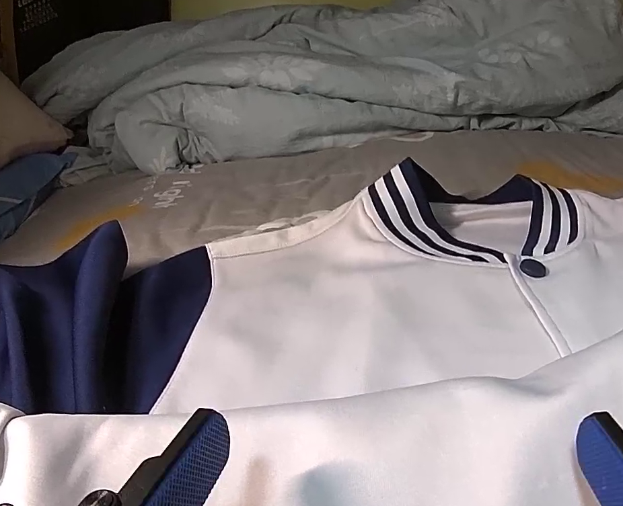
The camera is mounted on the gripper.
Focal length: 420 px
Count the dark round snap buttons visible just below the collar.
There is one dark round button below the collar.
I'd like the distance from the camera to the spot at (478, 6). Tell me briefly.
Approximately 59.6 centimetres.
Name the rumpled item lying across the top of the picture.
A grey-green duvet
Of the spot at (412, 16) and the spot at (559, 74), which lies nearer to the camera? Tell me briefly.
The spot at (559, 74).
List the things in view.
A white and navy jacket with a striped collar, a crumpled grey-green duvet, a patterned grey bed sheet, what look like pillows at the left edge, and two blue and black gripper fingers are in view.
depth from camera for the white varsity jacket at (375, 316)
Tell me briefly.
About 22.1 centimetres.
